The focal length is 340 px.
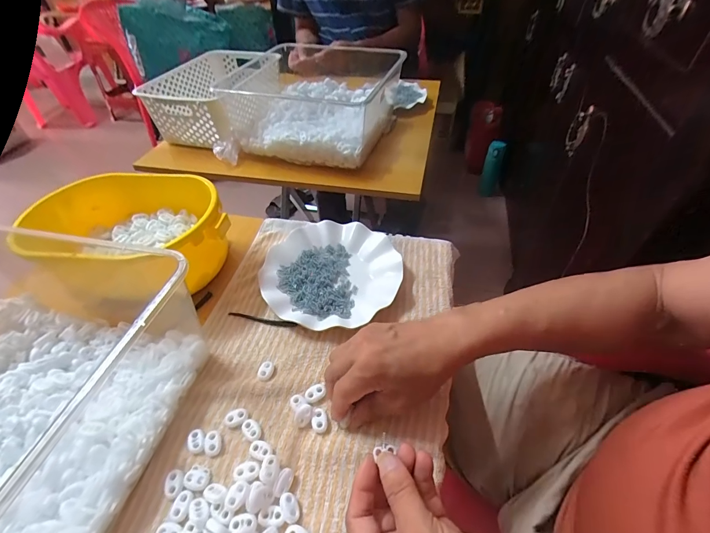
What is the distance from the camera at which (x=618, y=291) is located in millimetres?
322

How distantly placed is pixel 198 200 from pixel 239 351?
236 mm

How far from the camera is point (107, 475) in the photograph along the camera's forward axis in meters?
0.277

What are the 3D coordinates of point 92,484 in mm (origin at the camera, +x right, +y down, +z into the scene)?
(-216, 179, 279)

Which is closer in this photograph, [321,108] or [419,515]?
[419,515]

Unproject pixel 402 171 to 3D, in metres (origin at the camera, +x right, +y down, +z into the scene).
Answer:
(0.097, -0.194, 0.687)

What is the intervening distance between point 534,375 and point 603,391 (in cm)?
7.6

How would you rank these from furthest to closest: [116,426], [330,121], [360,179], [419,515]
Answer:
[330,121] → [360,179] → [116,426] → [419,515]

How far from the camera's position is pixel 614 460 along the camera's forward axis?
27.8 cm

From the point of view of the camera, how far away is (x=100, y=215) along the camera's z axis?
497 mm

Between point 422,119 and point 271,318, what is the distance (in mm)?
660

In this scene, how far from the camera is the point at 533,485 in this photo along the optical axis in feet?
1.200

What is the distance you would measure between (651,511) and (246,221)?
0.553 metres

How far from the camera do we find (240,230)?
541mm

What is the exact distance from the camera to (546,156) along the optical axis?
1340 mm

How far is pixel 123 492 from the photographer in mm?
279

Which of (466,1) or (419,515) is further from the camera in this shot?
(466,1)

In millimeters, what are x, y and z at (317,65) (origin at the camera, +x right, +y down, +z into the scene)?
(-114, -615, 1033)

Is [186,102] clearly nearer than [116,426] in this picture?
No

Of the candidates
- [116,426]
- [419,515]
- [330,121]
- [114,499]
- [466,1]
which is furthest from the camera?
[466,1]

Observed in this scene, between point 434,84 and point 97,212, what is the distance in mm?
874

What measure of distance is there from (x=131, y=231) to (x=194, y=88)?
0.516 m

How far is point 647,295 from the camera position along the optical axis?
12.43 inches
